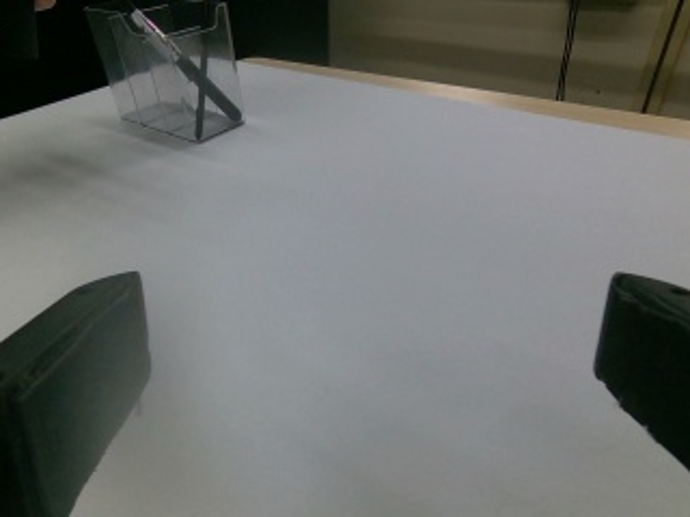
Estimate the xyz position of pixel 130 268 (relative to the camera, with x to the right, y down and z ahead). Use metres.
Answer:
(-0.122, 0.005, 0.261)

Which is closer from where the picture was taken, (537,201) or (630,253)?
(630,253)

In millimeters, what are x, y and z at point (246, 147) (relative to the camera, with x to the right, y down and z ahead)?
(-82, -92, 387)

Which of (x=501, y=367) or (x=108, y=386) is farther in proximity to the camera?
(x=501, y=367)

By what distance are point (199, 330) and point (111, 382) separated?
0.487ft

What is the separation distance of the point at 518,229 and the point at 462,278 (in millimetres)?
58

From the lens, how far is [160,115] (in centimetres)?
40.4

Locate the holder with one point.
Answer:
(156, 100)

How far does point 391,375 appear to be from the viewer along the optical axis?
0.19 metres

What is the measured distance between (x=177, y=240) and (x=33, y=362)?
0.761 feet

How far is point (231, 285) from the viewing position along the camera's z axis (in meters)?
0.24

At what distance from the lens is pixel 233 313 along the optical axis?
8.98 inches

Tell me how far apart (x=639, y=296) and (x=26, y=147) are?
0.49 metres

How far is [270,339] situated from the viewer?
8.39 inches

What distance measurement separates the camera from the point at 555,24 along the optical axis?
1.30 metres

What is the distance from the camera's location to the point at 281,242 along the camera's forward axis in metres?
0.27

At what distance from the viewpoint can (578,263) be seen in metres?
0.24

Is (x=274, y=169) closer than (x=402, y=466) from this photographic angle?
No
